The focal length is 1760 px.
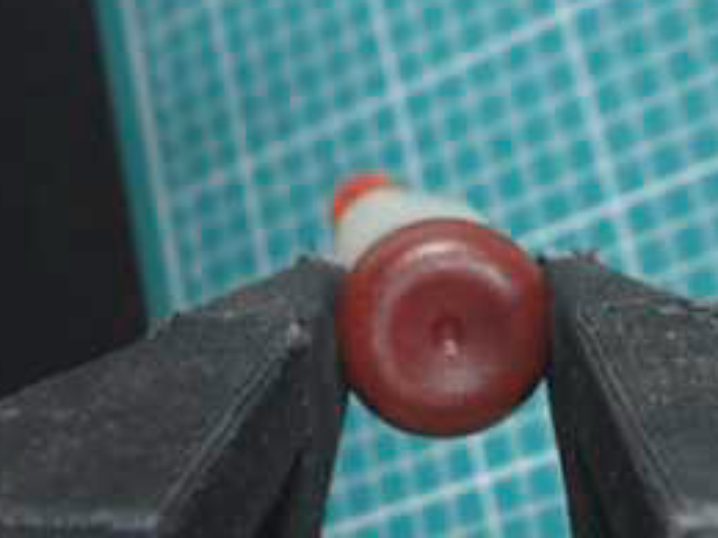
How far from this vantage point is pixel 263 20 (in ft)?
1.57

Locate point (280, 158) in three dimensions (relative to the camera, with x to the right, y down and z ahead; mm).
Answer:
(-21, -29, 468)

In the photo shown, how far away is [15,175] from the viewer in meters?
0.53

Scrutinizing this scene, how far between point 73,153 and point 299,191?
87 mm

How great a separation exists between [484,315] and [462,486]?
26.9cm

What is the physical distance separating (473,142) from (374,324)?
287 mm

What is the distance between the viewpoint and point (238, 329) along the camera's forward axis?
0.395 ft

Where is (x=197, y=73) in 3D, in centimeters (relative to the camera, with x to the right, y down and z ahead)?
(-4.5, -5.5, 49.1)

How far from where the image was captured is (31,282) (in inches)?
20.28

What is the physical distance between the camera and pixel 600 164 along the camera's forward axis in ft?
1.34

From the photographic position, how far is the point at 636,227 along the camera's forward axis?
39.9 centimetres

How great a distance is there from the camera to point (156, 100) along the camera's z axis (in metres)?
0.50

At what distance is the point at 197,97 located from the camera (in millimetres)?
489

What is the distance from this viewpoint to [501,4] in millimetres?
434

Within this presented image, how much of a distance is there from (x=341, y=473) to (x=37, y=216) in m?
0.14

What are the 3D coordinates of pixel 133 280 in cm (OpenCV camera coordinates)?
(-6.2, 0.3, 49.1)

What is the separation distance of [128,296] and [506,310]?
0.35 m
